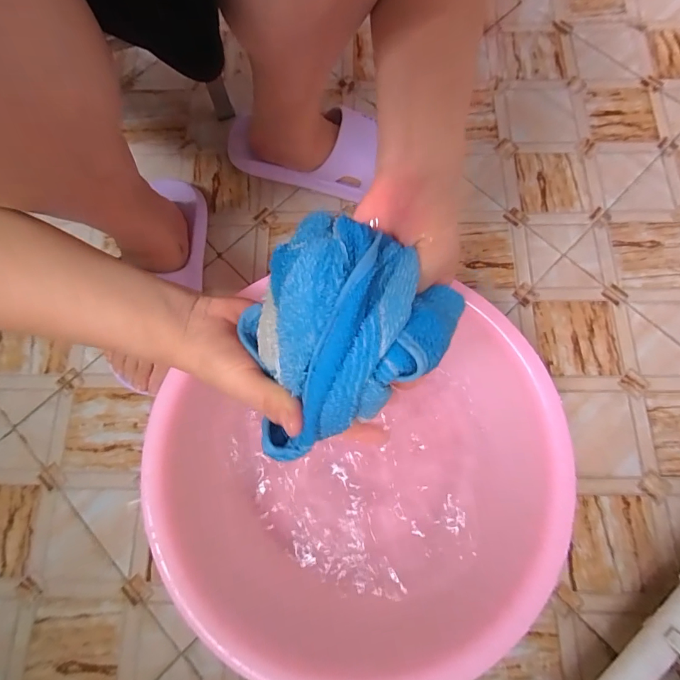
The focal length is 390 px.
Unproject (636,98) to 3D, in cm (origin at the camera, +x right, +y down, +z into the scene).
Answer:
(40.8, -33.1, 53.3)

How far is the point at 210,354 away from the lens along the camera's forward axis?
245 millimetres

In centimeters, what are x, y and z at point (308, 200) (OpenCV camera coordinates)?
(-4.0, -18.0, 50.2)

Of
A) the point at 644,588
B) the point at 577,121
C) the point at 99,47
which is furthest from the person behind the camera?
the point at 577,121

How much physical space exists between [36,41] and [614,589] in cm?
57.5

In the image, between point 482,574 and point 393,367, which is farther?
point 482,574

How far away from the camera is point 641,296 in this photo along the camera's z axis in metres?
0.454

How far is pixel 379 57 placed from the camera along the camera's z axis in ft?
0.881

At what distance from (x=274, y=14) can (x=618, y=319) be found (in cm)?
45.7

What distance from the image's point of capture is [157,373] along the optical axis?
421 millimetres

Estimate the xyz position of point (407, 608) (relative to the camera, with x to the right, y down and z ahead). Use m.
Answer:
(0.057, 0.225, 0.325)

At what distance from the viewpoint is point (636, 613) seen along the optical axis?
0.371 m

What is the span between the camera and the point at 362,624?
1.045 feet

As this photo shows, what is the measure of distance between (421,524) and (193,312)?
28.6 centimetres

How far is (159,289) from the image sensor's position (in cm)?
25.8

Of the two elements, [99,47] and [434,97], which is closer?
[99,47]

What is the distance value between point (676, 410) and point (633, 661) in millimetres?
244

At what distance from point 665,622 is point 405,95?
456mm

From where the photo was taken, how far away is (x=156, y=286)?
258 millimetres

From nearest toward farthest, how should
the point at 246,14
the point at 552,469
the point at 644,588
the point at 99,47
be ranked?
the point at 99,47 < the point at 246,14 < the point at 552,469 < the point at 644,588

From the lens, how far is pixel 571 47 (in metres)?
0.557

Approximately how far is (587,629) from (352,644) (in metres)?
0.239

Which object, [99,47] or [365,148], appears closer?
[99,47]
